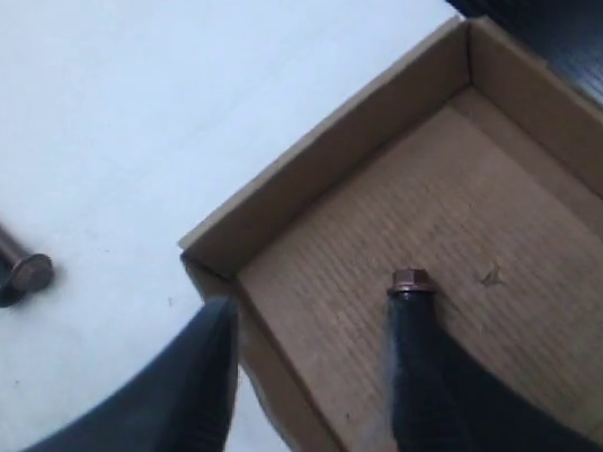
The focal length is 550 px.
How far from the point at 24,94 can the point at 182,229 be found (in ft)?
0.491

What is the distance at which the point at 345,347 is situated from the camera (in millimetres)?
241

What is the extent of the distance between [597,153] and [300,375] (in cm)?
15.2

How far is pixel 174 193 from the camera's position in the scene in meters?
0.290

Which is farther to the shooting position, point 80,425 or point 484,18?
point 484,18

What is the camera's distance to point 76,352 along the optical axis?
27.7cm

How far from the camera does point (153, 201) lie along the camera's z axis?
292 millimetres

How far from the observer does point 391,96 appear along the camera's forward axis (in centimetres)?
23.8

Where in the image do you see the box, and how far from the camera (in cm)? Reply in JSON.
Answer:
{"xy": [326, 164], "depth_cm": 24.7}

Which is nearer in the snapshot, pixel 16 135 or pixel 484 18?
pixel 484 18

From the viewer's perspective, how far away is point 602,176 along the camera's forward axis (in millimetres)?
221

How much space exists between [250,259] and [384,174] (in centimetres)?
7.5

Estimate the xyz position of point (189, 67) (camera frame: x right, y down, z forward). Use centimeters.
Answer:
(-6.4, -9.1, 31.3)

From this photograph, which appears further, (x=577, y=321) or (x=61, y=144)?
(x=61, y=144)

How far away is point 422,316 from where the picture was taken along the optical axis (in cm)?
10.8

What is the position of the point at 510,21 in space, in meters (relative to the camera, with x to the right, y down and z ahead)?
(0.104, -0.102, 0.268)

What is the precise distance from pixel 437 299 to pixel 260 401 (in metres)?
0.084

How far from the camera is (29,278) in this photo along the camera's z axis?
281 millimetres
